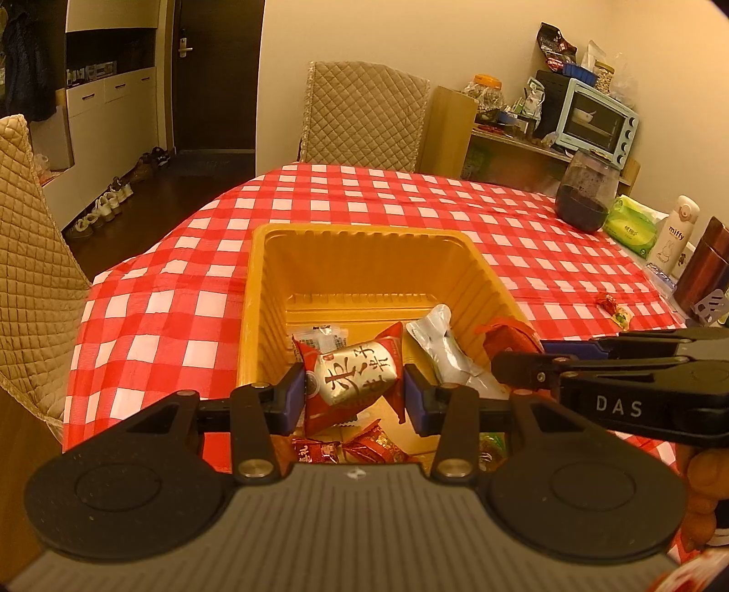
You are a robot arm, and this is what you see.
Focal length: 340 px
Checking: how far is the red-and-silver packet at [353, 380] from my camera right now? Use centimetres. 13.9 centimeters
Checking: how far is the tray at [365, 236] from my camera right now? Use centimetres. 32.3 centimeters
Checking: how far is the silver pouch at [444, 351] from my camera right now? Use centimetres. 27.2 centimeters
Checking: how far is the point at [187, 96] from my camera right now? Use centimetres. 247.2 centimeters
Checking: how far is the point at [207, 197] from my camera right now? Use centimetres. 211.4 centimeters
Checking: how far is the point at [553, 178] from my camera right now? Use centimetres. 127.9 centimeters
